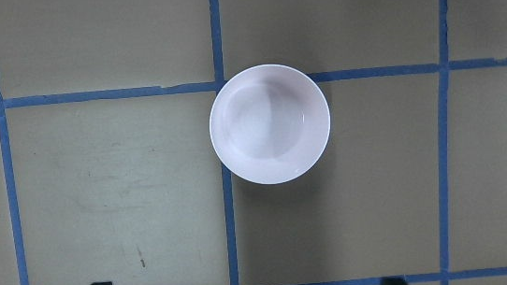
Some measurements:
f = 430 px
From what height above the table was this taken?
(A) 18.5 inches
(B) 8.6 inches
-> (A)
